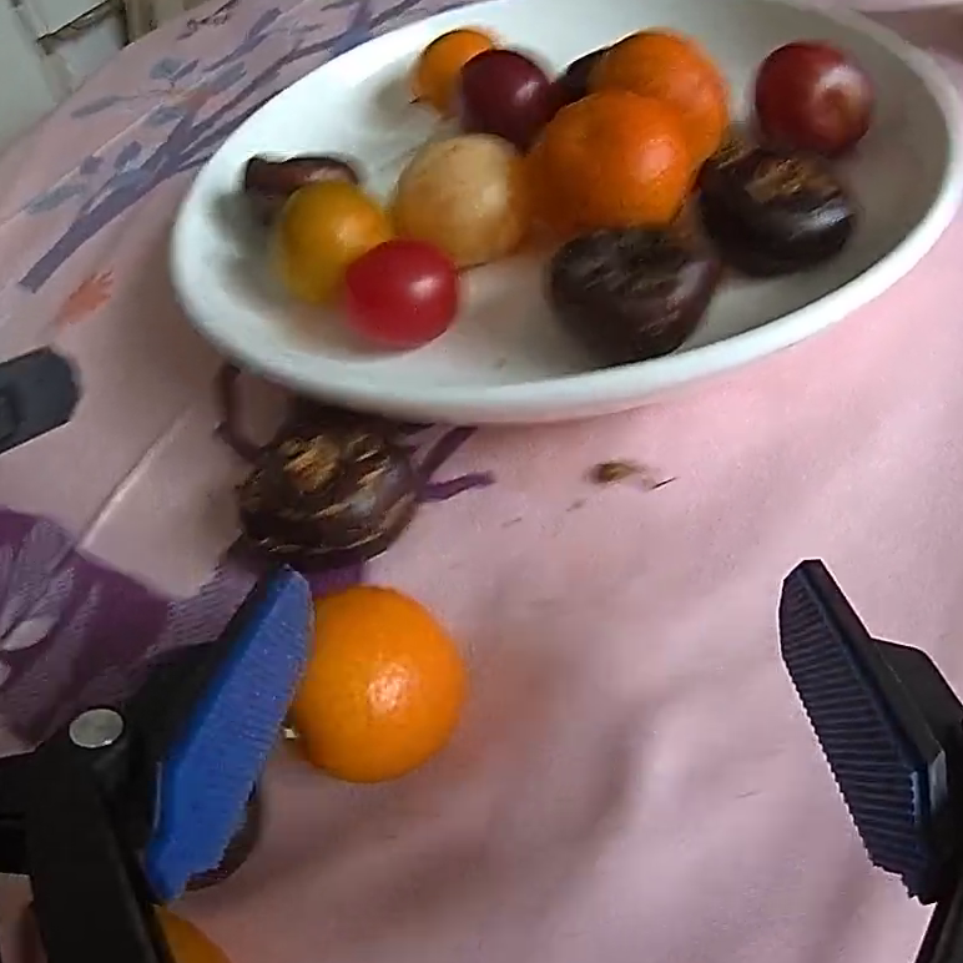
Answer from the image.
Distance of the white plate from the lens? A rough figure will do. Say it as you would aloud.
Twenty-one centimetres.

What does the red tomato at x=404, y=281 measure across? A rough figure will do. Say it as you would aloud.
Three centimetres.

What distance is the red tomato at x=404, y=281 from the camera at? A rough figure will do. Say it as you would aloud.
Nineteen centimetres.

